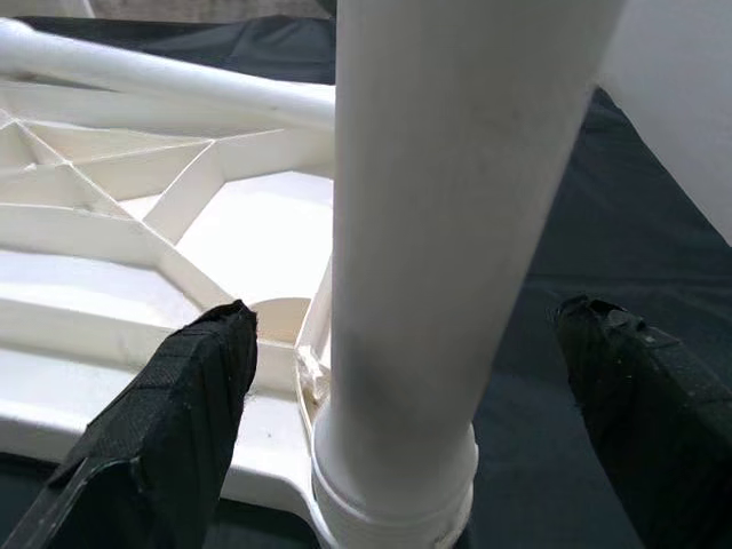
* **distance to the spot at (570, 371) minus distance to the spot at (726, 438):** 3.6 centimetres.
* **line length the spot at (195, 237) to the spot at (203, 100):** 10.7 centimetres.
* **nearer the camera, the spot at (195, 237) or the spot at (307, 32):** The spot at (195, 237).
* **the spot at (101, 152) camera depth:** 27.8 centimetres.
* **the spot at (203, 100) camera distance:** 29.5 centimetres.
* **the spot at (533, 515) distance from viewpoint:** 14.1 centimetres.
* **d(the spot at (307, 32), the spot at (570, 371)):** 52.5 centimetres.
